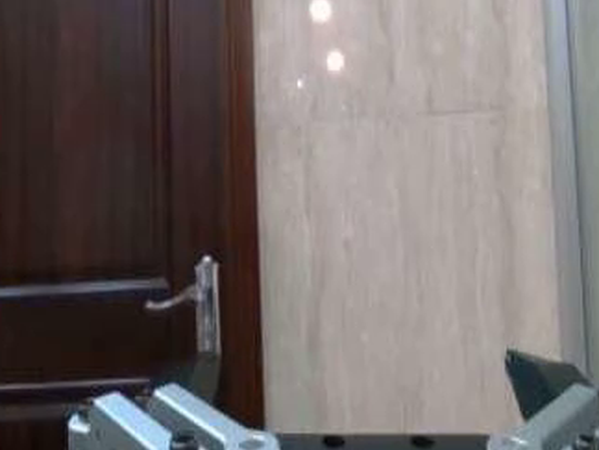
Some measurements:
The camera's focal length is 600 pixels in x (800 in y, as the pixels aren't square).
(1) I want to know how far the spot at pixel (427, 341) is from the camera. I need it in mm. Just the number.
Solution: 976
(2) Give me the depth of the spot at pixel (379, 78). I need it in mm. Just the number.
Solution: 990
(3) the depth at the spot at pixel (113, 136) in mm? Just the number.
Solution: 1125
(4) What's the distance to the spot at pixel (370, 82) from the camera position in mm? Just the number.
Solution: 991
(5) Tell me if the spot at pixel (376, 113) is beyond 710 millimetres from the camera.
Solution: yes
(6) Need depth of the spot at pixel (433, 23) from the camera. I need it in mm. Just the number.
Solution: 983
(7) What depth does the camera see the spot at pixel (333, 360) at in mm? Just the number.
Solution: 990
